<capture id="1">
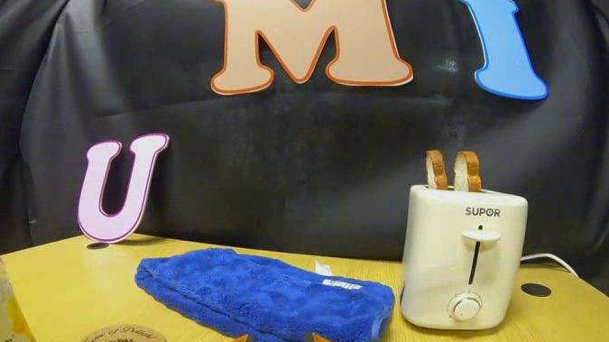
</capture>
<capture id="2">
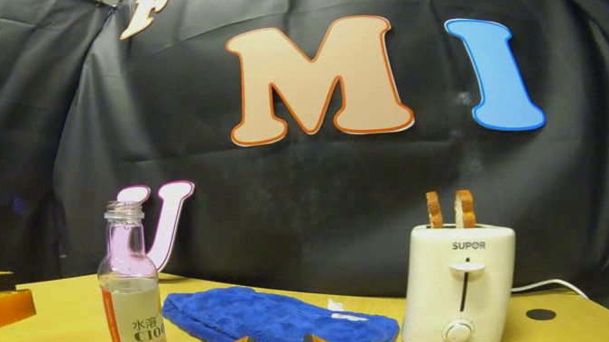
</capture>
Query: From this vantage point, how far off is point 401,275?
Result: About 21.4 in.
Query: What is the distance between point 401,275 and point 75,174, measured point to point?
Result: About 45.0 in.
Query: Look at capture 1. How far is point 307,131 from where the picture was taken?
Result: About 22.0 in.
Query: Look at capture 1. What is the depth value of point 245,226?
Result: About 24.4 in.
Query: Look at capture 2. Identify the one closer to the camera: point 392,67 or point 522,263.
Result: Point 522,263.
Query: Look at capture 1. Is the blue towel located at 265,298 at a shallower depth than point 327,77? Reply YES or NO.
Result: YES.
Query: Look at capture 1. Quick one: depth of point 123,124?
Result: About 25.3 in.
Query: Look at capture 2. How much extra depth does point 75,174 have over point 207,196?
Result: About 6.5 in.
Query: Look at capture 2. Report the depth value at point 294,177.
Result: About 24.6 in.
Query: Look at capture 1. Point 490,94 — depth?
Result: About 18.2 in.
